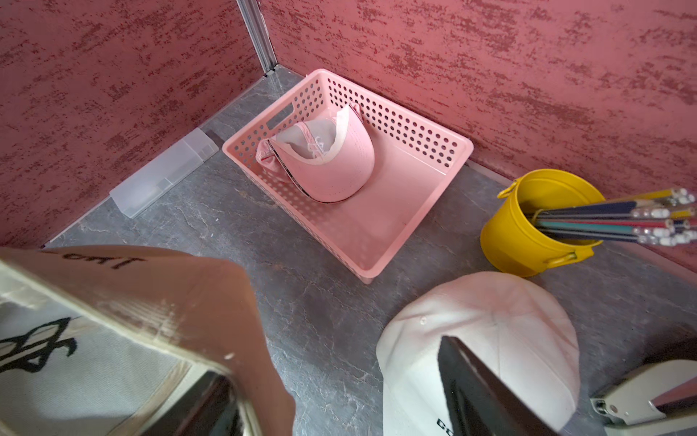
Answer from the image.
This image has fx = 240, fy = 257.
**What would you say the width of the pink cap at 340,166 is?**
It measures about 0.159 m.

**Can you tell how far the pink cap at 340,166 is from the camera?**
0.454 m or so.

